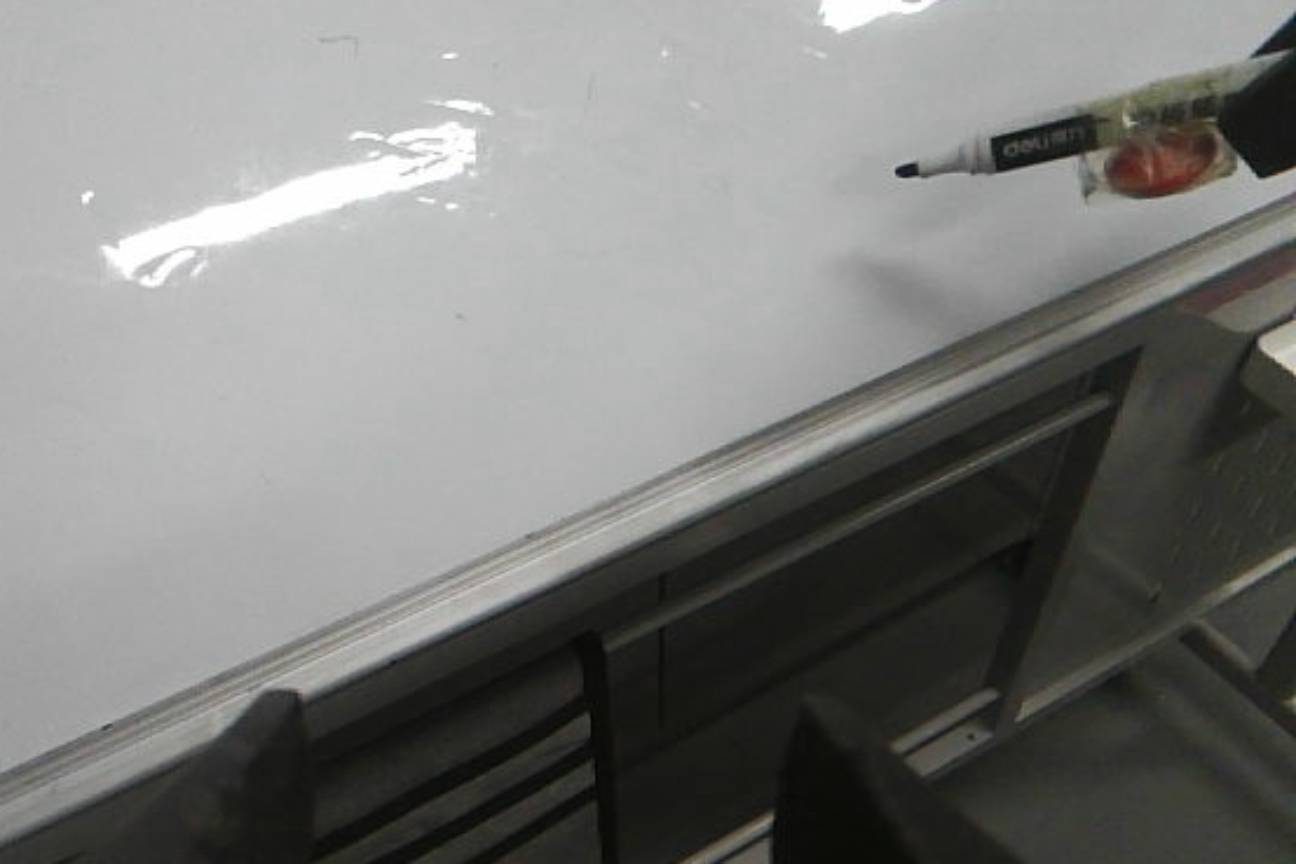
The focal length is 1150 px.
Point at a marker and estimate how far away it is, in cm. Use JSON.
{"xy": [1065, 132], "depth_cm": 32.5}
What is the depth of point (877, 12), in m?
0.389
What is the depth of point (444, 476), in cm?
35.7
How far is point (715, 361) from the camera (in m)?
0.388
